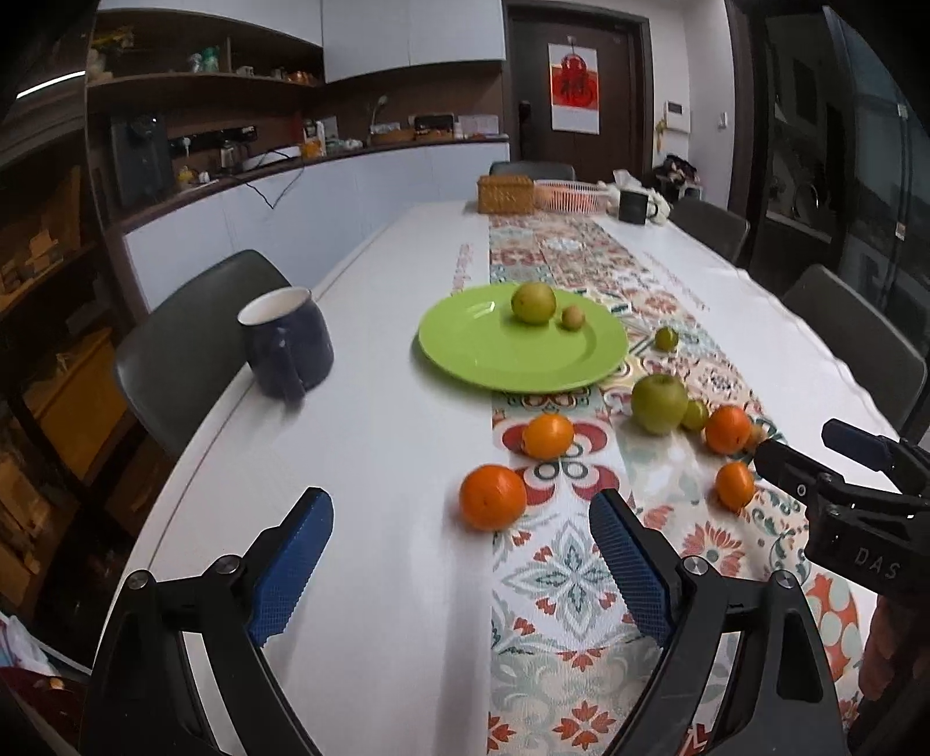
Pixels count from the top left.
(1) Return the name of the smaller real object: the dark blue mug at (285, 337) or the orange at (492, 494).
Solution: orange
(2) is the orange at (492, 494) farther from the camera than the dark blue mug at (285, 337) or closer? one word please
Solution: closer
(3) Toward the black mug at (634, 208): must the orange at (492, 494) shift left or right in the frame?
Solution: right
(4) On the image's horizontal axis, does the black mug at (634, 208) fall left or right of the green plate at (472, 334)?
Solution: right
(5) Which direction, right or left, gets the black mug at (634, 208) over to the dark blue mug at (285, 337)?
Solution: left
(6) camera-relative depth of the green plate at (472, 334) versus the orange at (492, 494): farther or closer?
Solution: farther
